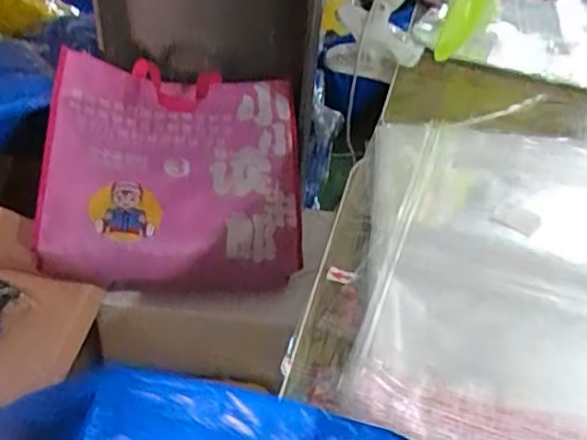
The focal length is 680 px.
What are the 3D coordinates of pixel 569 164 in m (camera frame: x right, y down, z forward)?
(0.298, -0.060, 0.734)

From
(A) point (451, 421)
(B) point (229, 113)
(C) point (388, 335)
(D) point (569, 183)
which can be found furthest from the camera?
(B) point (229, 113)

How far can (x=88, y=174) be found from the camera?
835 millimetres

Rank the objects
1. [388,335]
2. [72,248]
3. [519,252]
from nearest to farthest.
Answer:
[388,335]
[519,252]
[72,248]

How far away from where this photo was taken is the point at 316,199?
1252mm

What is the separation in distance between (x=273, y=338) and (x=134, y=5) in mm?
495

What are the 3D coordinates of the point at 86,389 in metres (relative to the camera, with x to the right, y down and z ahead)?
(-0.120, 0.098, 0.394)

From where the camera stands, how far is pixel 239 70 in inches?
40.85

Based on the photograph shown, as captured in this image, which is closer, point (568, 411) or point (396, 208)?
point (568, 411)

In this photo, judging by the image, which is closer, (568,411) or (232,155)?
(568,411)

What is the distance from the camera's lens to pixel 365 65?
0.891m

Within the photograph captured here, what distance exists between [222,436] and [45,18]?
1.013m

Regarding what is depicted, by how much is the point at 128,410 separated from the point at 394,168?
424 millimetres

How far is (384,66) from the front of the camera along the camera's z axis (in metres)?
0.861

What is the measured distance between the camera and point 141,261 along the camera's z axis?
0.841 m

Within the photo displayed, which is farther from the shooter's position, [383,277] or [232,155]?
[232,155]

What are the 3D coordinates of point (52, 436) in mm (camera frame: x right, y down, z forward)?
(-138, 125, 391)

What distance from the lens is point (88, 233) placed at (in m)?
0.816

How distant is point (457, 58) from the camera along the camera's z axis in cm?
88.5

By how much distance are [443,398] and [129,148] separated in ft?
1.807

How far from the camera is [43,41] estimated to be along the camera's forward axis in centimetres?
107.2

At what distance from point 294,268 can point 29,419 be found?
19.46 inches

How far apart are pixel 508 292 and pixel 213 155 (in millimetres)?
446
